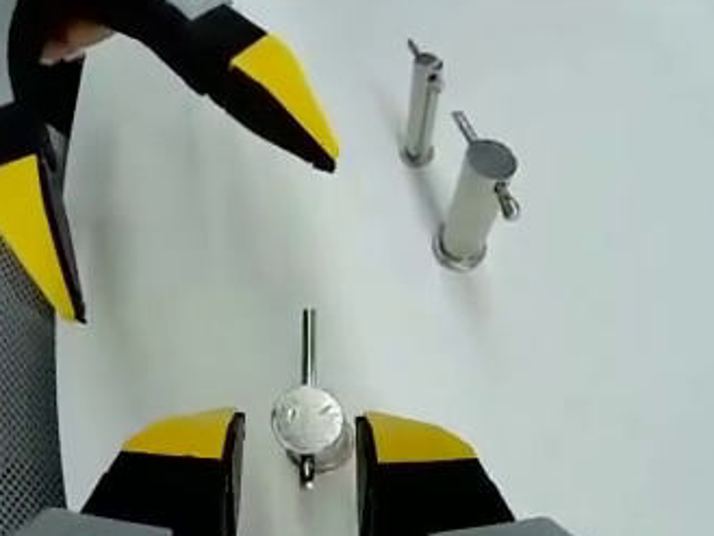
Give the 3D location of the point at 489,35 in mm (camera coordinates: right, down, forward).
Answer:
(104, -166, 298)

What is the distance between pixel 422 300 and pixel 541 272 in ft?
0.201

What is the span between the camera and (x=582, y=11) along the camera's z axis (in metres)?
0.325

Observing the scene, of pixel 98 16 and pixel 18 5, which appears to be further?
pixel 98 16

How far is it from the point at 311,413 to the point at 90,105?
27.3 centimetres

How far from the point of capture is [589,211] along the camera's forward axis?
225mm

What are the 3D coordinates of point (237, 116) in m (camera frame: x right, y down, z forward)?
(-0.039, -0.050, 0.143)

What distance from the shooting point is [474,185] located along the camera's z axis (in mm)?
161

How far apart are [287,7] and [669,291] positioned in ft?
1.080

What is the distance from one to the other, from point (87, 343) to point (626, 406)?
249mm

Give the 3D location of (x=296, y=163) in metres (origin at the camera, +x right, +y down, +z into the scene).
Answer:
(-0.032, -0.055, 0.238)

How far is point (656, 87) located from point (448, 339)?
26.8 centimetres

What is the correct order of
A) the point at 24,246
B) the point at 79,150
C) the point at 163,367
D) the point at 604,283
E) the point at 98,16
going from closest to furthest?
the point at 24,246 → the point at 98,16 → the point at 163,367 → the point at 604,283 → the point at 79,150

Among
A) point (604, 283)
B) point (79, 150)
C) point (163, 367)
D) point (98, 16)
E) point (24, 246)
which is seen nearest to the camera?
point (24, 246)

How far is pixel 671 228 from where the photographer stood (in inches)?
8.68

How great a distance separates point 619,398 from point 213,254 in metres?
0.203

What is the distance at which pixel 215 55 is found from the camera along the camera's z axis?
5.05 inches

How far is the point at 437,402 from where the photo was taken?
0.593 feet

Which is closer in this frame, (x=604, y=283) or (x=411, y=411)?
(x=411, y=411)

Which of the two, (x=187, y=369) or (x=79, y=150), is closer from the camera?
(x=187, y=369)

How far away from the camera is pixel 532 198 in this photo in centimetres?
22.9

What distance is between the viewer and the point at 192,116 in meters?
0.256

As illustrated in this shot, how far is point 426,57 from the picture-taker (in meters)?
0.186
